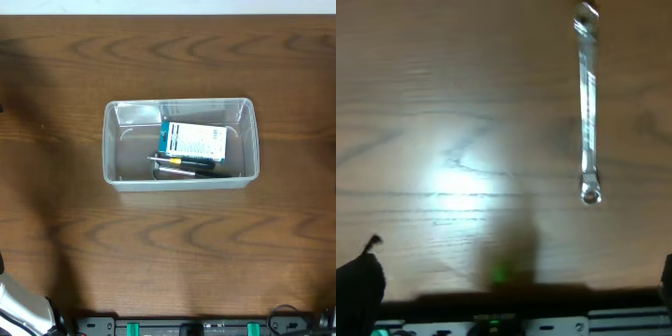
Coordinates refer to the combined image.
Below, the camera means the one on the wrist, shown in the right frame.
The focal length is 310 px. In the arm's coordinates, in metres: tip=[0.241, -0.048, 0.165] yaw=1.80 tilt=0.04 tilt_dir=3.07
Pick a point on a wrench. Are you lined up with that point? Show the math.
Wrench: pixel (588, 104)
Going straight down, the gripper lands at: (518, 128)
Offset right in the image ≈ 0.056 m
Offset up in the image ≈ 0.022 m
Image right, in the arm's axes = (cos(yaw), sin(yaw)) = (cos(1.80), sin(1.80)) = (-0.227, 0.974)
Image up, in the arm's axes = (-sin(yaw), cos(yaw)) = (-0.974, -0.227)
Move = offset right × image right + offset up × image up = 0.056 × (-0.227, 0.974) + 0.022 × (-0.974, -0.227) = (-0.034, 0.050) m
Goal = tip + move = (0.241, -0.048) + (-0.034, 0.050) = (0.207, 0.002) m
Distance to move = √((-0.034)² + 0.050²) = 0.060 m
Lined up (within 0.02 m)? 0.060 ≥ 0.02, so no
